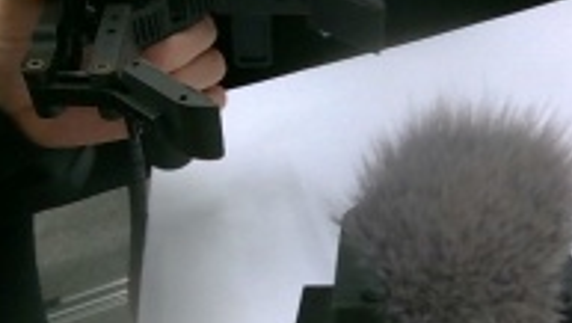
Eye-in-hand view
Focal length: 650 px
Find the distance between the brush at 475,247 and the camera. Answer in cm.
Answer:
7.3 cm.
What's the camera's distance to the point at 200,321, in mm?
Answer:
336 mm.
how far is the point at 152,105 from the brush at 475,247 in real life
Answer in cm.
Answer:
16.4 cm.
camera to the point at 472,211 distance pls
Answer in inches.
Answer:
3.0 in.
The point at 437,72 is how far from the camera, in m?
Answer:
0.499 m.
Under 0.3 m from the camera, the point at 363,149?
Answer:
Nope.
